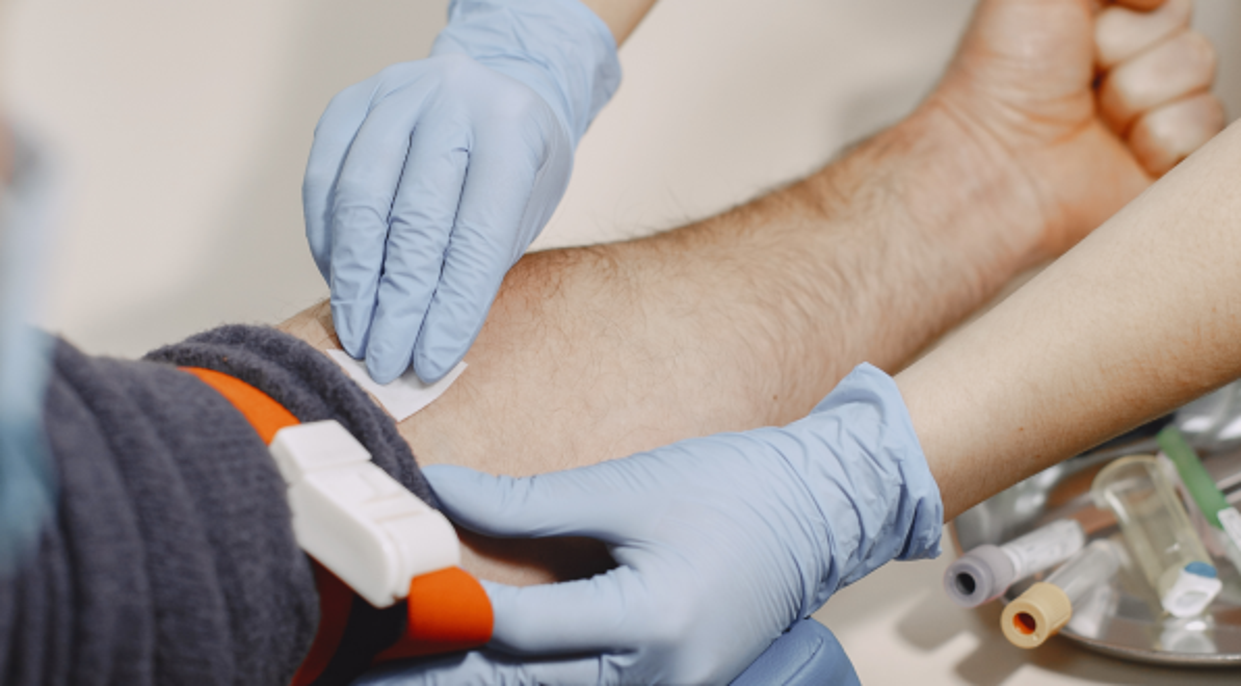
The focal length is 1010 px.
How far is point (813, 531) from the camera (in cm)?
39.6
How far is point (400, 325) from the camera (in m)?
0.406
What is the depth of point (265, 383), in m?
0.347
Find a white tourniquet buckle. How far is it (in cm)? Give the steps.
Position in the image: (358, 514)
Opposite edges: (279, 431), (418, 574)
Apparent size = sqrt((418 - 279)^2 + (574 - 431)^2) = 199 px
True size: about 6.0 cm
Depth = focal length * true size / apparent size = 1010 * 6.0 / 199 = 30.5 cm
